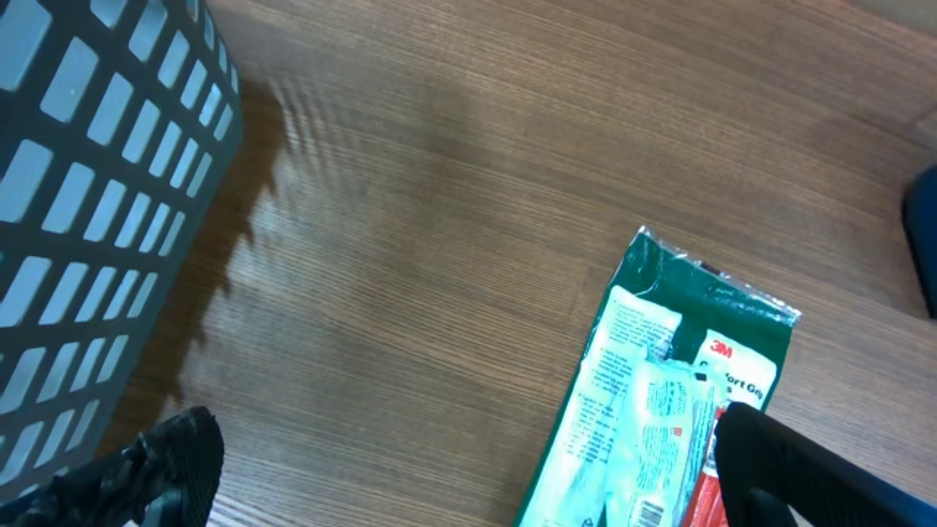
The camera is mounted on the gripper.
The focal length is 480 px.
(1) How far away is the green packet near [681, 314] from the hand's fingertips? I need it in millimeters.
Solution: 270 mm from the fingertips.
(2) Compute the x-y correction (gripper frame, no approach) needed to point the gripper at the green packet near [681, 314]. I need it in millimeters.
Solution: Shift 145 mm right and 100 mm down.
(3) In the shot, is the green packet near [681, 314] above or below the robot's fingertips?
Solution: In the shot, the green packet near [681, 314] is above the robot's fingertips.
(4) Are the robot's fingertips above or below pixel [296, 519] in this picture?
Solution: The robot's fingertips appear above pixel [296, 519] in the picture.
